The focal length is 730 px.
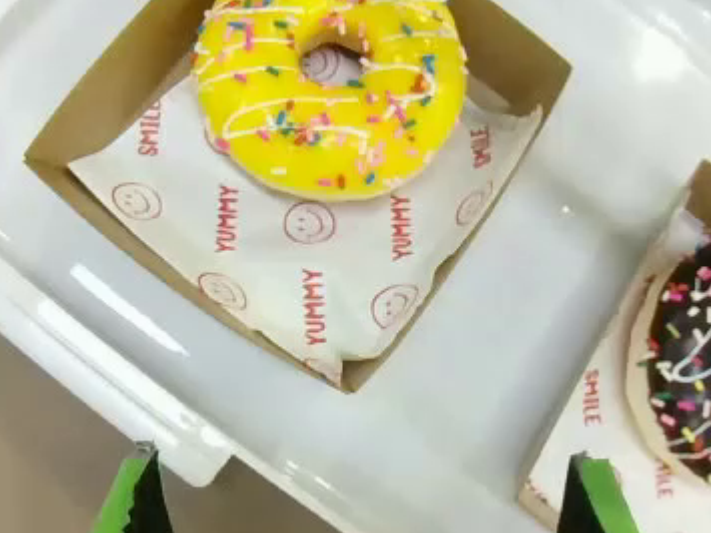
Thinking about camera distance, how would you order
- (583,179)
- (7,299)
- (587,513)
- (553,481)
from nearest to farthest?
(587,513) < (7,299) < (553,481) < (583,179)

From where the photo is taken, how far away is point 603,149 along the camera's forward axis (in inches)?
10.69

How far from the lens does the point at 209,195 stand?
246 millimetres

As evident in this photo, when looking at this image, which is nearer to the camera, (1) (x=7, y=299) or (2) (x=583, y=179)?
(1) (x=7, y=299)

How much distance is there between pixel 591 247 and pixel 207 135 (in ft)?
0.482

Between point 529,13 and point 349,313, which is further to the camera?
point 529,13

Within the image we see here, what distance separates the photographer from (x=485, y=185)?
0.832 feet

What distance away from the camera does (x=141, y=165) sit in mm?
244

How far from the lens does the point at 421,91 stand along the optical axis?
22.8 cm

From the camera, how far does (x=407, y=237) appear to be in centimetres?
25.4

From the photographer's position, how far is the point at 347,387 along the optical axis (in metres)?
0.233

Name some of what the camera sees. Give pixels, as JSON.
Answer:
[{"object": "yellow sprinkled donut", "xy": [329, 73]}]

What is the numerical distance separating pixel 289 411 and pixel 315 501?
0.103 ft

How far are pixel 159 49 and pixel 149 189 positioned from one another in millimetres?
50

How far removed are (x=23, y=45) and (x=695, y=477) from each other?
30.0 cm

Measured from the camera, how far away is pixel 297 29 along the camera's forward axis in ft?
0.757

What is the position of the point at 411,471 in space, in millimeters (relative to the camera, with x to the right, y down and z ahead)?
(19, 70, 241)

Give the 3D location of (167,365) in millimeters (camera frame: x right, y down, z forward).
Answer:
(-62, 33, 235)
